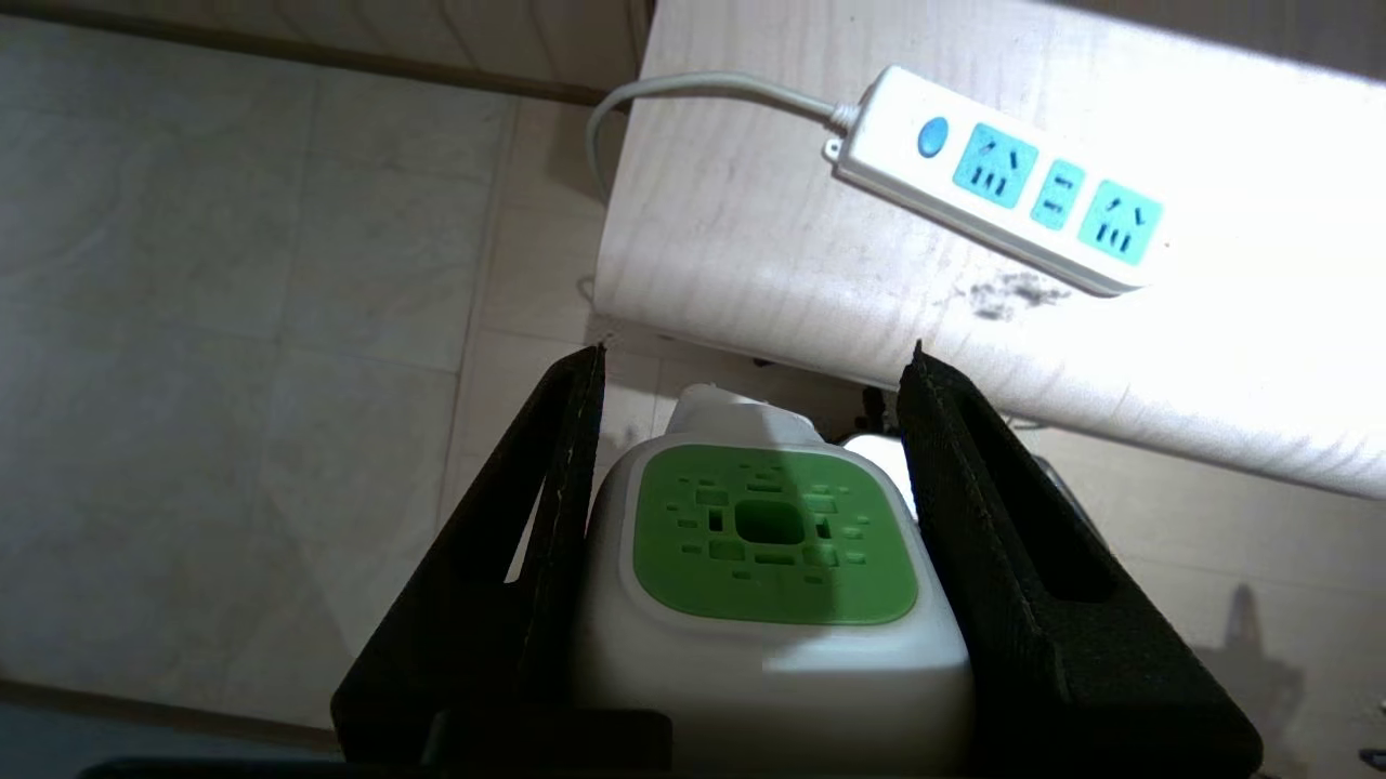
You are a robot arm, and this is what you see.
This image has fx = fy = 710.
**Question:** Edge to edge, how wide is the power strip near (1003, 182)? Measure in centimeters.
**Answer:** ~5.9 cm

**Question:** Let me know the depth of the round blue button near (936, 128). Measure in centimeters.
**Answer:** ~34.2 cm

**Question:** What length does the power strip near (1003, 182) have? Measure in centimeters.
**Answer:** ~16.6 cm

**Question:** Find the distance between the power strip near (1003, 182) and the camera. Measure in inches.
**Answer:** ~13.5 in

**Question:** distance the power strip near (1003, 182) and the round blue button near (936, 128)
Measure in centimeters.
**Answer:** ~4.2 cm

